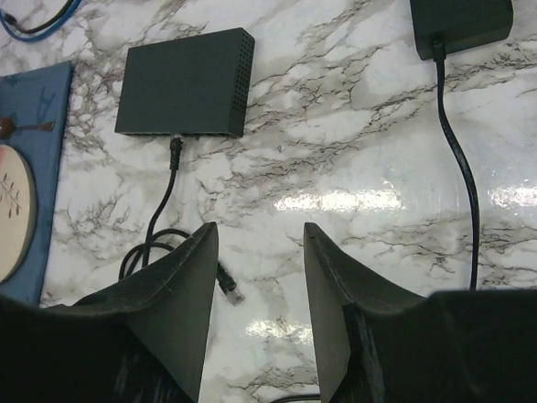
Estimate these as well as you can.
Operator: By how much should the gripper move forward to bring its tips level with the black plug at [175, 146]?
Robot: roughly 18.4 cm
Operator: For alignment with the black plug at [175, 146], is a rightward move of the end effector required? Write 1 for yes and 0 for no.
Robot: 0
